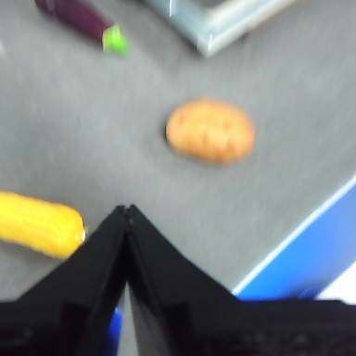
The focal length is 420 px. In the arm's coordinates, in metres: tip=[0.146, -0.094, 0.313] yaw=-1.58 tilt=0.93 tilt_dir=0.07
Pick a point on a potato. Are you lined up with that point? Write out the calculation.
Potato: pixel (209, 130)
Spot straight below the gripper: (167, 349)
Gap right in the picture: about 0.058 m
Gap up in the picture: about 0.194 m
Picture right, in the arm's axes = (cos(yaw), sin(yaw)) = (cos(-1.58), sin(-1.58)) = (-0.009, -1.000)
Picture up, in the arm's axes = (-sin(yaw), cos(yaw)) = (1.000, -0.009)
Move = gap right * picture right + gap up * picture up = 0.058 * (-0.009, -1.000) + 0.194 * (1.000, -0.009) = (0.193, -0.060) m
Goal = tip + move = (0.146, -0.094) + (0.193, -0.060) = (0.339, -0.154) m
Length of the move = sqrt(0.193^2 + (-0.060)^2) = 0.202 m
Lined up (within 0.02 m)? 0.202 >= 0.02, so no
